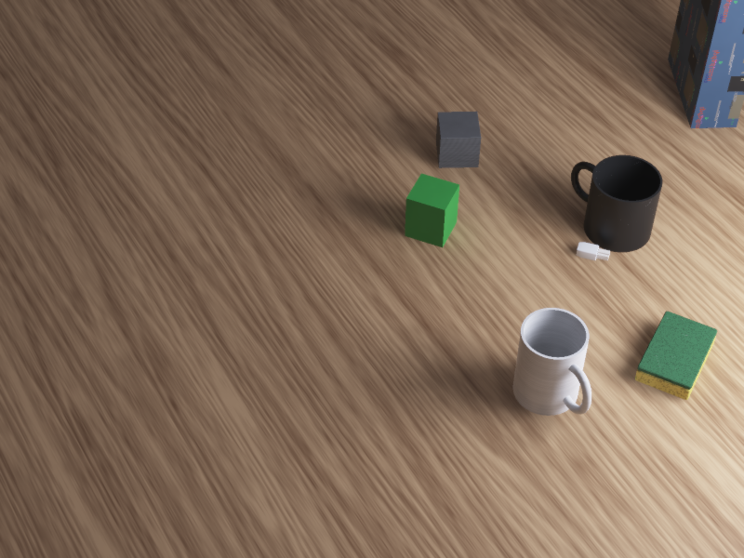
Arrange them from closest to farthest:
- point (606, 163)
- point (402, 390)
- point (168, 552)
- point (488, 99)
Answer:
1. point (168, 552)
2. point (402, 390)
3. point (606, 163)
4. point (488, 99)

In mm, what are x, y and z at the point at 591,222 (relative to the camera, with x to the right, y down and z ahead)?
(280, -72, 1708)

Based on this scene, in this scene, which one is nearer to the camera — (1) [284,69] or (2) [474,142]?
(2) [474,142]

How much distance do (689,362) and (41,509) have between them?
2.465ft

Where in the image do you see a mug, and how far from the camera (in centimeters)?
[549, 375], 147.9 centimeters

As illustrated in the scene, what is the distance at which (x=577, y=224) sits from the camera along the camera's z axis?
1.745 metres

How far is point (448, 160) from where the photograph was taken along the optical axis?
1.807 m

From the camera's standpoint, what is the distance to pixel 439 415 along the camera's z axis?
153.1 cm

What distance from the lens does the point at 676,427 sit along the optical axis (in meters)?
1.523

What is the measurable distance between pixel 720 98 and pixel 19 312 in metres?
0.978

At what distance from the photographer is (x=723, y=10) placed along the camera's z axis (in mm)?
1730

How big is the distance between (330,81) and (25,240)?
50.6 cm

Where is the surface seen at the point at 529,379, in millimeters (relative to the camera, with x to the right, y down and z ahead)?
(177, 114, 1501)

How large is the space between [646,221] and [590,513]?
420 mm

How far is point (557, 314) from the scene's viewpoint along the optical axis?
151.3 centimetres

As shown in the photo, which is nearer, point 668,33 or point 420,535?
point 420,535

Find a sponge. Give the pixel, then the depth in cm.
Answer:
(676, 355), 156.1 cm

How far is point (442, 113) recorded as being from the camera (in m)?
1.811

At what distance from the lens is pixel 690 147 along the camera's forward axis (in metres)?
1.850
